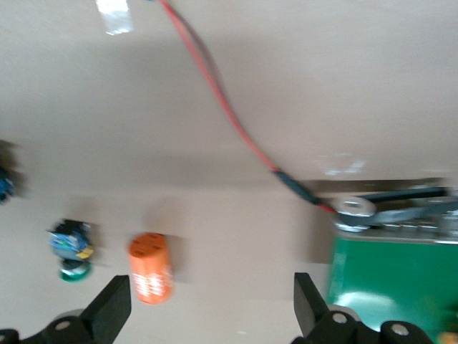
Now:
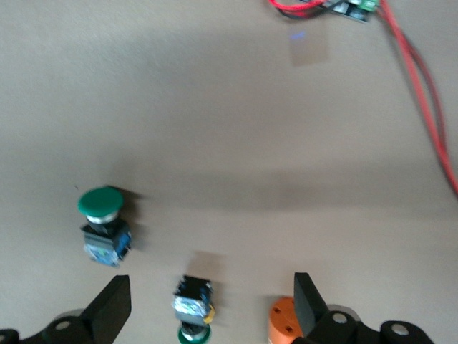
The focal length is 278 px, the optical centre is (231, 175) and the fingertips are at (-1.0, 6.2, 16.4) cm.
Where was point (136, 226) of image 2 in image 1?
[14, 173]
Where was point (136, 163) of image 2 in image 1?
[7, 114]
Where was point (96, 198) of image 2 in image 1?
out of view
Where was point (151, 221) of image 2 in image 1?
[27, 169]
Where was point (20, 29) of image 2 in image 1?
out of view
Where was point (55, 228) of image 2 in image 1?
out of view
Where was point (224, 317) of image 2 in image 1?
[105, 258]
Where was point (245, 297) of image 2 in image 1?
[118, 237]
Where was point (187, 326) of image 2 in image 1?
[65, 261]
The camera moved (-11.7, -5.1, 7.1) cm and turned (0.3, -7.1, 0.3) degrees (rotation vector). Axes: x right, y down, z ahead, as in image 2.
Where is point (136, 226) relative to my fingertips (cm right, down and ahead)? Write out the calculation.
Same point in image 1: (14, 173)
Lens distortion: small
Corrected for the turn = (14, 173) rotated by (-0.3, 7.1, -0.3) degrees = (65, 176)
Shift in x = 65 − 136 = -71 px
Pixels from centre = 65 − 231 = -166 px
Depth = (focal length × move right − pixels from centre × move ahead) / shift = (278 × (-11.7) − (-166) × 7.1) / (-71) = (-3252.6 − (-1178.6)) / (-71) = -2074 / (-71) = 29.2 cm
Right of the camera = (x − centre x) × depth / focal length = (136 − 231) × 29.2 / 278 = -10.0 cm
Down from the camera = (y − centre y) × depth / focal length = (226 − 175) × 29.2 / 278 = 5.4 cm
Offset = (right, down, depth) − fingertips = (-10.0, 5.4, 29.2) − (-1.0, 6.2, 16.4) = (-9.0, -0.8, 12.8) cm
Between the fingers? no
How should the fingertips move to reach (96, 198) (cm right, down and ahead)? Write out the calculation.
Same point in image 1: out of view, so can't triangulate
Depth by eye ≈ 25.4 cm
Right of the camera = (x − centre x) × depth / focal length = (96 − 231) × 25.4 / 278 = -12.3 cm
Down from the camera = (y − centre y) × depth / focal length = (198 − 175) × 25.4 / 278 = 2.1 cm
Offset = (right, down, depth) − fingertips = (-12.3, 2.1, 25.4) − (-1.0, 6.2, 16.4) = (-11.3, -4.1, 9.0) cm
Between the fingers? no
